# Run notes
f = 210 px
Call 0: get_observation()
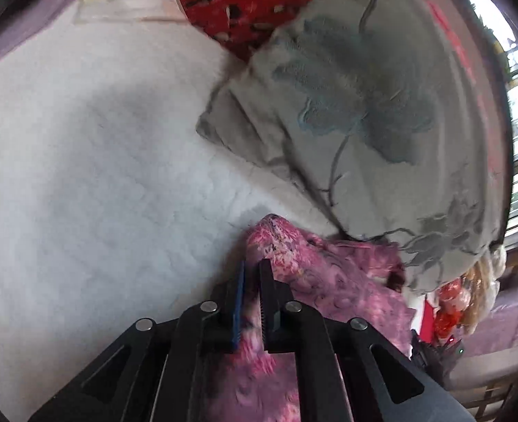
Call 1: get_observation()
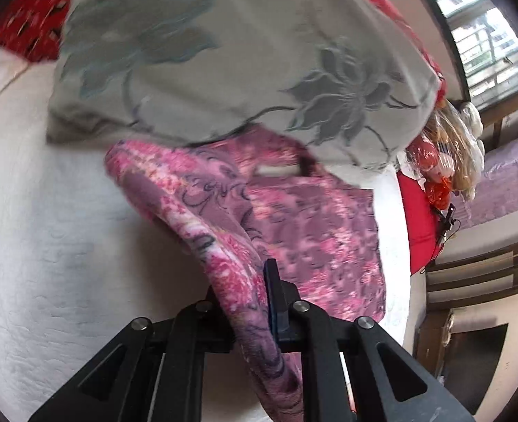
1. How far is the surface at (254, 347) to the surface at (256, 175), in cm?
20.5
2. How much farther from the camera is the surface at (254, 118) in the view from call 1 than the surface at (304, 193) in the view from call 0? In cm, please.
4.0
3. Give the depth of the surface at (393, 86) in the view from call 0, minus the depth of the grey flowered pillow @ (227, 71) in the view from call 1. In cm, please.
-4.6
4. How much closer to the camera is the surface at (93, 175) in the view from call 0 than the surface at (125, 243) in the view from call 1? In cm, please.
7.2
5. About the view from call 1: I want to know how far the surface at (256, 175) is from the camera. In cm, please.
24.9
